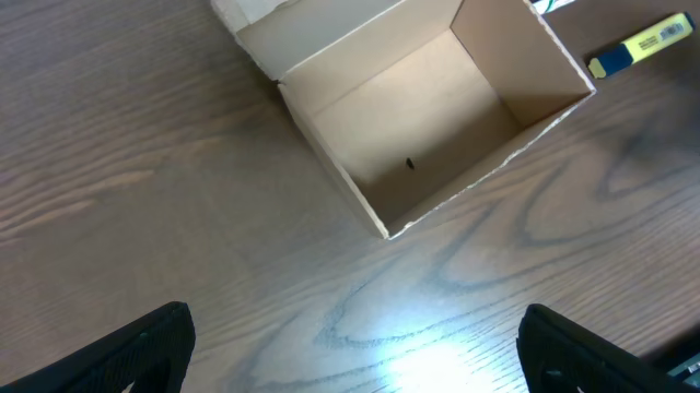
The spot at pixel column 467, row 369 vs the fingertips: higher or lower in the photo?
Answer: lower
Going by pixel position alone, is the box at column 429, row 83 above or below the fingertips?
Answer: above
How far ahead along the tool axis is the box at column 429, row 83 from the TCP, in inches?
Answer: ~11.9 inches
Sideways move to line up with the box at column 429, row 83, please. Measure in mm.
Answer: 77 millimeters to the right
